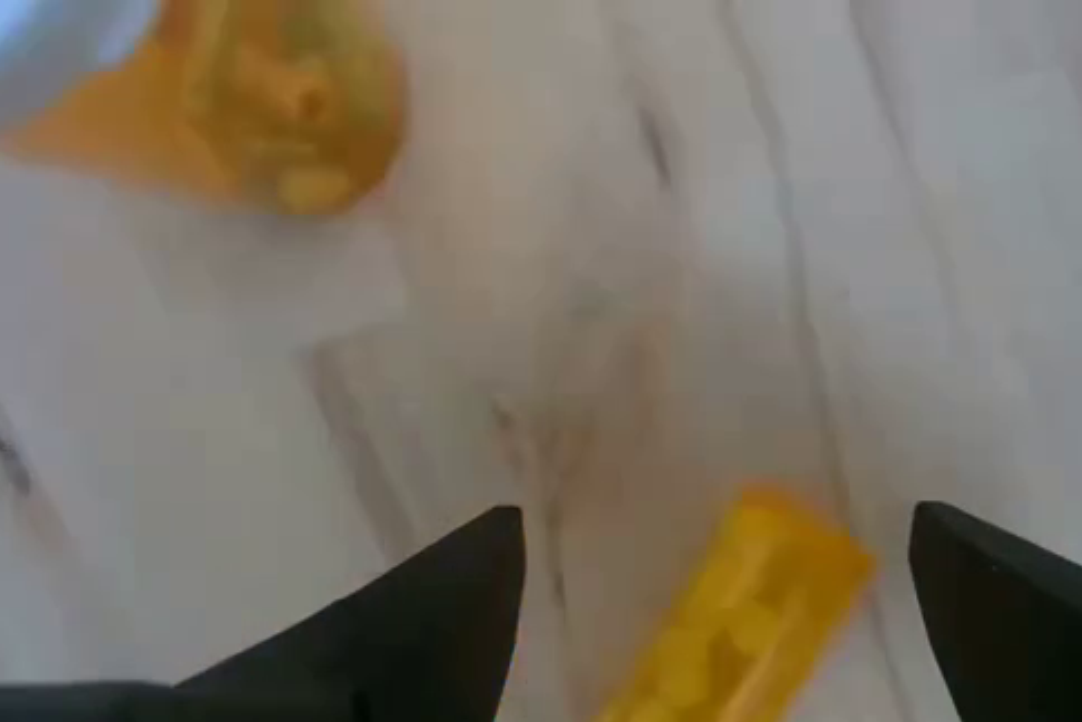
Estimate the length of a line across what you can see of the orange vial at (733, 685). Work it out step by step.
Physical size ≈ 2.3 cm
Endpoints: (656, 637), (783, 716)
Size in the image = √((783 - 656)² + (716 - 637)²) = 150 px
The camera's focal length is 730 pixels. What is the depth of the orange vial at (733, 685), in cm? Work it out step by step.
Depth = focal length · physical size / size in the image = 730 · 2.3 / 150 = 11.2 cm
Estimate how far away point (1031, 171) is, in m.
0.110
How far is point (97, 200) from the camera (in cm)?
11.3
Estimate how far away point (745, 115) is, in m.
0.110
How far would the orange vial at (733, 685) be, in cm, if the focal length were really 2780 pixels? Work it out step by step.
Depth = focal length · physical size / size in the image = 2780 · 2.3 / 150 = 42.6 cm
